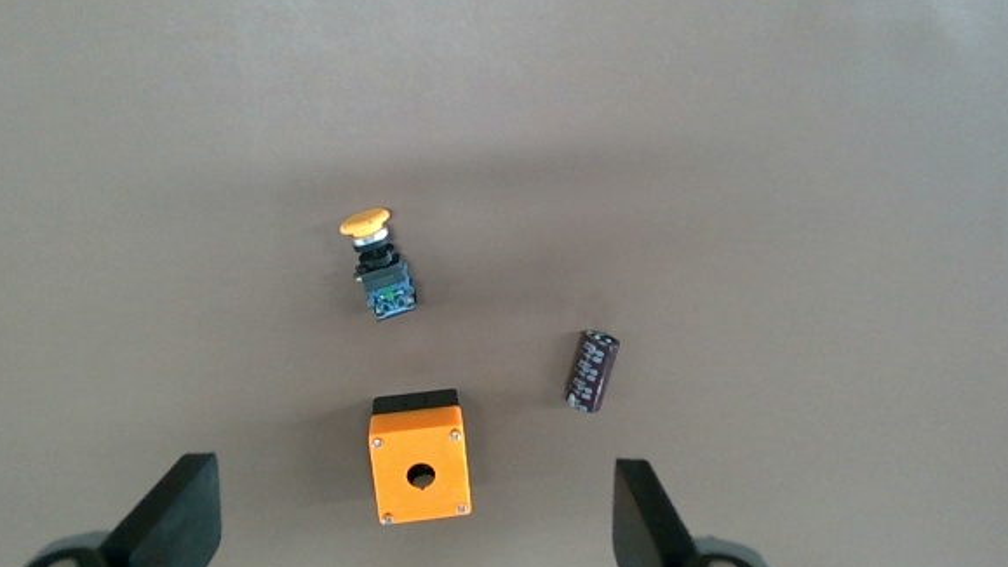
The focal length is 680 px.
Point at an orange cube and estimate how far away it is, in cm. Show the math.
Pixel: (418, 458)
Opposite edges: (411, 395), (427, 520)
Apparent size = sqrt((427 - 411)^2 + (520 - 395)^2) = 126 px
Real size ≈ 9.6 cm
Depth = focal length * real size / apparent size = 680 * 9.6 / 126 = 51.8 cm
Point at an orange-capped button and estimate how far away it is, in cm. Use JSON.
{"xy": [378, 266], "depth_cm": 51.2}
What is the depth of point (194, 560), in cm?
13.5
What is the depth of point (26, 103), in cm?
48.7
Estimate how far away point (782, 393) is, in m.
0.59
